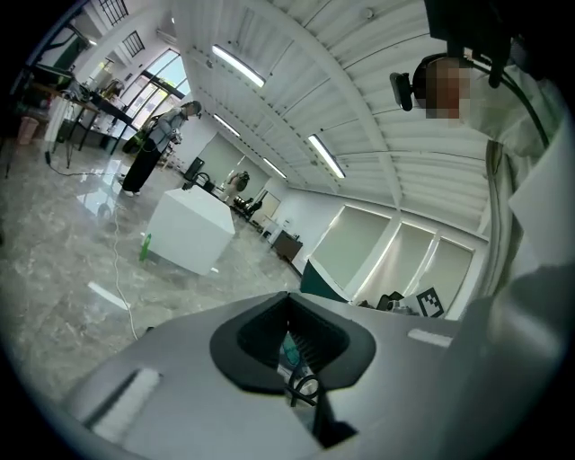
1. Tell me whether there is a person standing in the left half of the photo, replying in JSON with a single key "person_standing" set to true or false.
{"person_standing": true}
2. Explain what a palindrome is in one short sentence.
A palindrome is a word or phrase that reads the same forwards and backwards, such as "level".
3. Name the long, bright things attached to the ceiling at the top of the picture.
Strip lights
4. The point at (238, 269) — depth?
Its depth is about 1.83 meters.
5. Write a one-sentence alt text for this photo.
A tilted fisheye view from a gripper shows a bright, spacious room with a shiny floor, a large white box and a few people.
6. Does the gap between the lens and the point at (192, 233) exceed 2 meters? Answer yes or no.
No.
